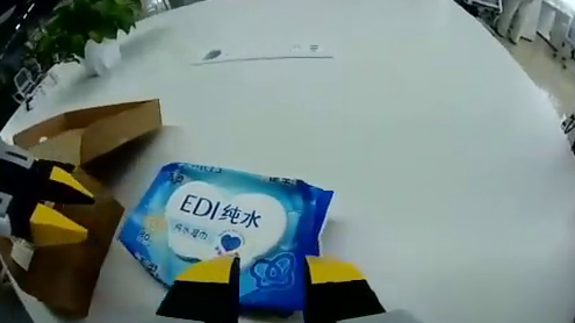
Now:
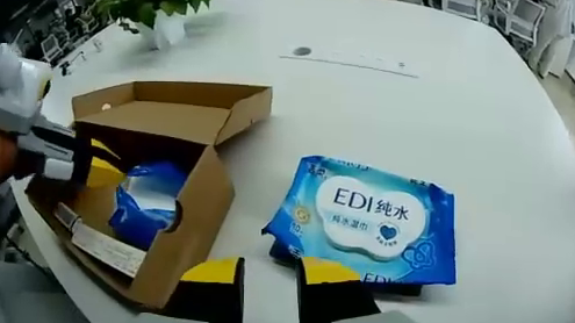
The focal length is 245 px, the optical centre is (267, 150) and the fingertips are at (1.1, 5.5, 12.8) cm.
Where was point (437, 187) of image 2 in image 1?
[306, 184]
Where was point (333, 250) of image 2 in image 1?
[178, 260]
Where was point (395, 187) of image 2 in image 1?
[251, 189]
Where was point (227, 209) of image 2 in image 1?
[116, 223]
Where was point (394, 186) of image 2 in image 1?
[250, 187]
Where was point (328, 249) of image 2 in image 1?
[173, 258]
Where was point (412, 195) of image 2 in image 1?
[273, 197]
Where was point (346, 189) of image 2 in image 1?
[195, 196]
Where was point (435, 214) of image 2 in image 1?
[303, 218]
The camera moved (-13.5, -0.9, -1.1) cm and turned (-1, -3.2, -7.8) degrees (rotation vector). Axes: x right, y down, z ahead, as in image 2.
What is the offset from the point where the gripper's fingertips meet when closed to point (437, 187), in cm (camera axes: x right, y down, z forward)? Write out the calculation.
Same point in image 1: (306, 184)
Lens distortion: too large to triangulate
Depth ~ 20.5 cm
Right of the camera ~ 17.3 cm
Down from the camera ~ 3.8 cm
From the fingertips = (right, down, depth) - fingertips = (17.3, 3.8, 20.5) - (1.1, 5.5, 12.8) = (16.2, -1.7, 7.7) cm
Would closing now pinch that exact spot? no
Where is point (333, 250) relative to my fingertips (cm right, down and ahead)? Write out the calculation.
Same point in image 1: (178, 260)
Lens distortion: too large to triangulate
Depth ~ 19.6 cm
Right of the camera ~ 5.8 cm
Down from the camera ~ 8.8 cm
From the fingertips = (right, down, depth) - fingertips = (5.8, 8.8, 19.6) - (1.1, 5.5, 12.8) = (4.7, 3.3, 6.8) cm
Would closing now pinch that exact spot? no
